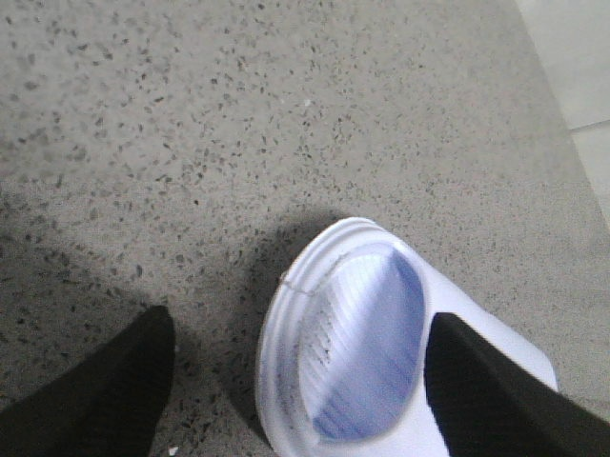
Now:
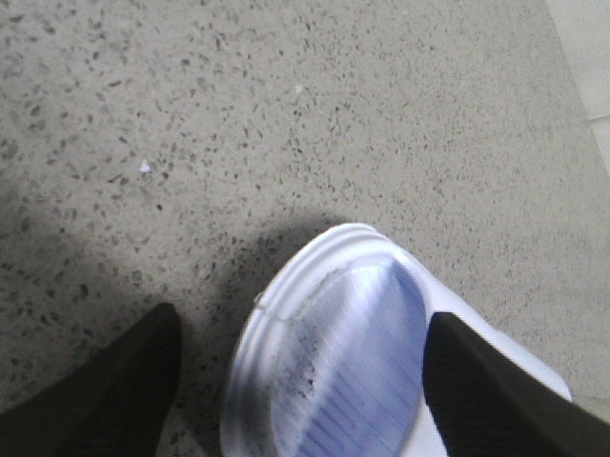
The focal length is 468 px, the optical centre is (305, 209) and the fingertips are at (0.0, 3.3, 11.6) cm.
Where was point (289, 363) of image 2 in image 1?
[310, 331]
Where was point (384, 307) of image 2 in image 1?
[386, 290]
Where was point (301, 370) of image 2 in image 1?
[319, 340]
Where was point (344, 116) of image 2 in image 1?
[346, 126]
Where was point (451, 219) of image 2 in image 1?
[442, 218]
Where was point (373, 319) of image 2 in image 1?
[376, 301]
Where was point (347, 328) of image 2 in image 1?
[355, 307]
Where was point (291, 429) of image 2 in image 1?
[312, 389]
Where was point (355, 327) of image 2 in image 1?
[361, 307]
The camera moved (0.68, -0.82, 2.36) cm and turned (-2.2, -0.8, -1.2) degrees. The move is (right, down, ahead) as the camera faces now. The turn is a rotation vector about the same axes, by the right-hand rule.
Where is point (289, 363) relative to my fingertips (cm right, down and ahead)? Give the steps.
Same point in image 1: (310, 331)
Lens distortion: small
Without the rotation = (310, 331) rotated by (2.2, 0.8, 1.2) degrees = (314, 312)
Shift in y = 312 - 363 = -51 px
Pixels from centre = 312 - 209 = 103 px
Depth = (focal length * move down - pixels from centre * move ahead) / shift = (468 * (-0.82) - 103 * 2.36) / (-51) = (-383.76 - 243.08) / (-51) = -626.84 / (-51) = 12.3 cm
Right of the camera = (x - centre x) * depth / focal length = (289 - 305) * 12.3 / 468 = -0.4 cm
Down from the camera = (y - centre y) * depth / focal length = (363 - 209) * 12.3 / 468 = 4.0 cm
From the fingertips = (right, down, depth) - fingertips = (-0.4, 4.0, 12.3) - (0.0, 3.3, 11.6) = (-0.4, 0.7, 0.7) cm
Would the fingertips close on that exact spot? yes
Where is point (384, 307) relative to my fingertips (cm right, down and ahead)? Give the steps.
Same point in image 1: (386, 290)
Lens distortion: small
Without the rotation = (386, 290) rotated by (2.2, 0.8, 1.2) degrees = (391, 274)
Shift in y = 274 - 307 = -33 px
Pixels from centre = 274 - 209 = 65 px
Depth = (focal length * move down - pixels from centre * move ahead) / shift = (468 * (-0.82) - 65 * 2.36) / (-33) = (-383.76 - 153.4) / (-33) = -537.16 / (-33) = 16.3 cm
Right of the camera = (x - centre x) * depth / focal length = (384 - 305) * 16.3 / 468 = 2.8 cm
Down from the camera = (y - centre y) * depth / focal length = (307 - 209) * 16.3 / 468 = 3.4 cm
From the fingertips = (right, down, depth) - fingertips = (2.8, 3.4, 16.3) - (0.0, 3.3, 11.6) = (2.8, 0.1, 4.7) cm
Would the fingertips close on that exact spot? no
